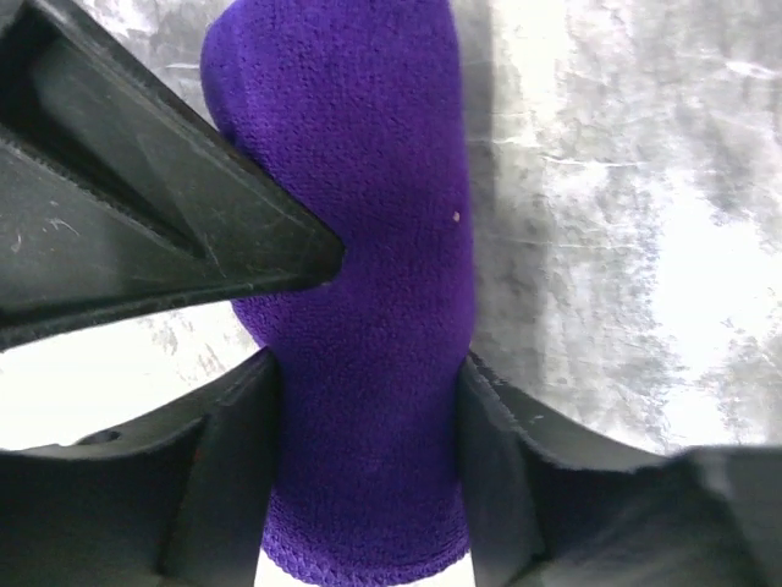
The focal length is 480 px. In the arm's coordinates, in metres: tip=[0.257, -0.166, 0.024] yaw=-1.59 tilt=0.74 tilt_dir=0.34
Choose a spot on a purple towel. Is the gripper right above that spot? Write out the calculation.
Purple towel: pixel (337, 92)
Going straight down, the gripper lands at: (370, 353)
Error right in the image ≈ 0.003 m
Error up in the image ≈ 0.071 m
Image right, in the arm's axes = (cos(yaw), sin(yaw)) = (cos(-1.59), sin(-1.59)) = (-0.019, -1.000)
Image up, in the arm's axes = (-sin(yaw), cos(yaw)) = (1.000, -0.019)
Move = error right × image right + error up × image up = 0.003 × (-0.019, -1.000) + 0.071 × (1.000, -0.019) = (0.071, -0.004) m
Target = tip + move = (0.257, -0.166) + (0.071, -0.004) = (0.328, -0.170) m
Length of the move = √(0.071² + (-0.004)²) = 0.071 m
Lined up (within 0.02 m)? 0.071 ≥ 0.02, so no
